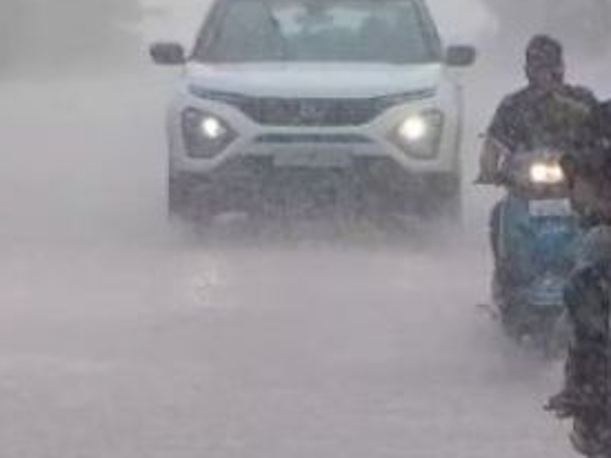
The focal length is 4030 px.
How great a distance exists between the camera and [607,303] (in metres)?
12.0

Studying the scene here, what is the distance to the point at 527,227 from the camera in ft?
56.3

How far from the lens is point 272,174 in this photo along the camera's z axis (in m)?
24.6

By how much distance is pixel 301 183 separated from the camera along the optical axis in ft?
80.7

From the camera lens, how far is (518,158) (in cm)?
1675

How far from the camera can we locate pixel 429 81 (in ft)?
82.1

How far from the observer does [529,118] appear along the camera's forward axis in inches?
656

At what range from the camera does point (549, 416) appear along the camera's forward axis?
15.1 meters

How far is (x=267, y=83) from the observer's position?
24.8 m
